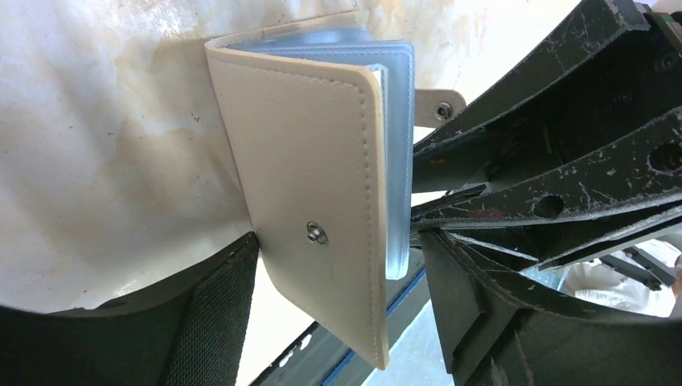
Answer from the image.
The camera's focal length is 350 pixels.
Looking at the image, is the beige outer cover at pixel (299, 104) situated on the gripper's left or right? left
